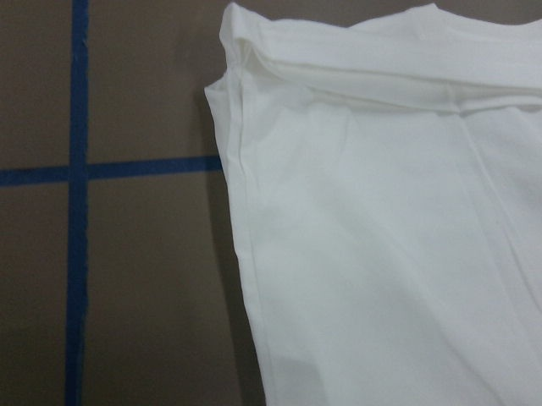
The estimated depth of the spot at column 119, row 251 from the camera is 8.8 inches.
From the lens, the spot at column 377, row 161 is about 10.3 inches away.
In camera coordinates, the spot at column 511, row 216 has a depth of 10.4 inches.
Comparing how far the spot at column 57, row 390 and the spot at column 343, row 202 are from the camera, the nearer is the spot at column 57, row 390.
